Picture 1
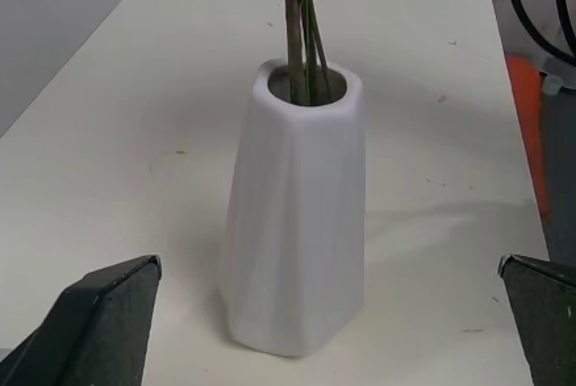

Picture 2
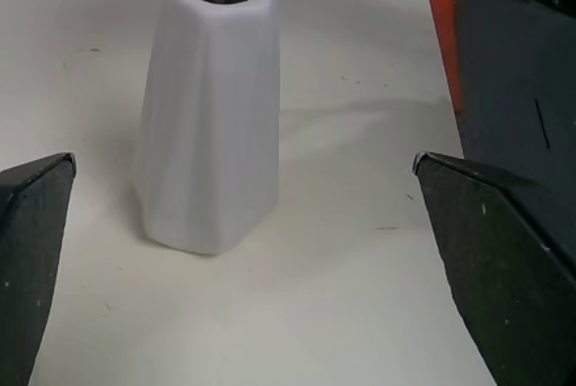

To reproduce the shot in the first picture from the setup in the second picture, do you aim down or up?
up

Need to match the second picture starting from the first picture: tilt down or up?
down

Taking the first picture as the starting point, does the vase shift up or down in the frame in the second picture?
up

